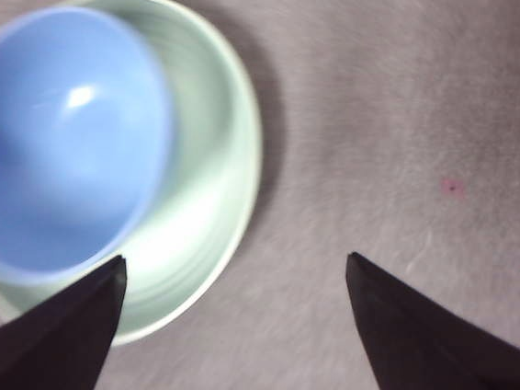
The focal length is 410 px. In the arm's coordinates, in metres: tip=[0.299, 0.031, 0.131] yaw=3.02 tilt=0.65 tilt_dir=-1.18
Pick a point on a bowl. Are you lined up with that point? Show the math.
Bowl: at (59, 134)
Spot straight below the gripper: (305, 257)
Gap right in the image ≈ -0.153 m
Gap up in the image ≈ 0.074 m
Image right, in the arm's axes = (cos(yaw), sin(yaw)) = (cos(3.02), sin(3.02)) = (-0.993, 0.121)
Image up, in the arm's axes = (-sin(yaw), cos(yaw)) = (-0.121, -0.993)
Move = gap right × image right + gap up × image up = -0.153 × (-0.993, 0.121) + 0.074 × (-0.121, -0.993) = (0.143, -0.092) m
Target = tip + move = (0.299, 0.031) + (0.143, -0.092) = (0.442, -0.061) m
Length of the move = √(0.143² + (-0.092)²) = 0.170 m
Lined up (within 0.02 m)? 0.170 ≥ 0.02, so no
